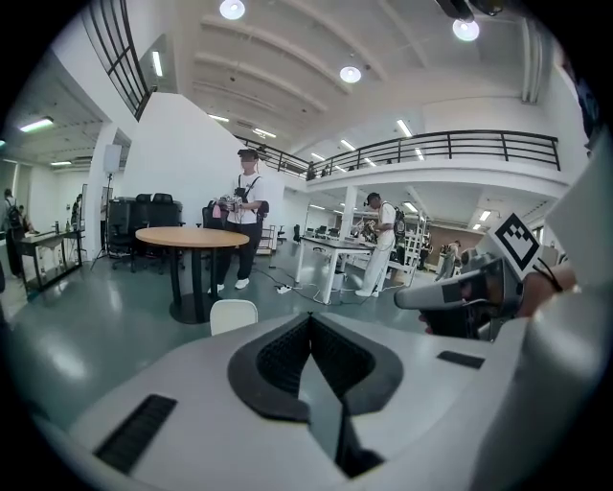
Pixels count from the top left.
[request] In terms of distance to the camera, which is greater: the spot at pixel column 386, row 249 or the spot at pixel column 394, row 178? Tell me briefly.
[reply] The farther one is the spot at pixel column 394, row 178.
[request] depth from camera for the spot at pixel column 415, row 297
Tell me briefly.
[reply] It's roughly 13 centimeters from the lens.
[request] Depth of the spot at pixel column 314, row 142 from the viewer? Tell me briefly.
[reply] I'd estimate 573 centimeters.
[request] What's the distance from my viewpoint to the spot at pixel column 241, row 274? Tell me briefly.
[reply] It's 178 centimeters away.
[request] Please tell me the depth of the spot at pixel column 193, row 288 as seen from the camera. Tell me briefly.
[reply] About 96 centimeters.
